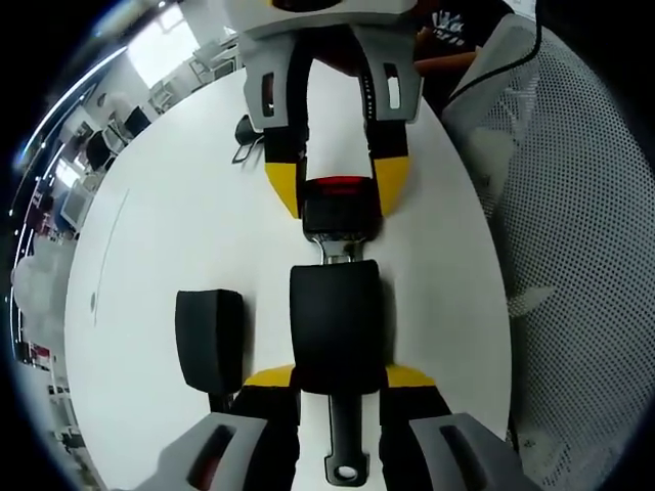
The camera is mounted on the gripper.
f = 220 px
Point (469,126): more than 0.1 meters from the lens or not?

yes

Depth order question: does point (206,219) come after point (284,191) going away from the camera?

yes

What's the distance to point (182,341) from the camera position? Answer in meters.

0.118

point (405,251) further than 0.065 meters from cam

yes

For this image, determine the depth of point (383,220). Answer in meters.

0.156

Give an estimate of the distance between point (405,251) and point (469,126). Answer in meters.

0.157

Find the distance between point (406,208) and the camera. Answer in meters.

0.156

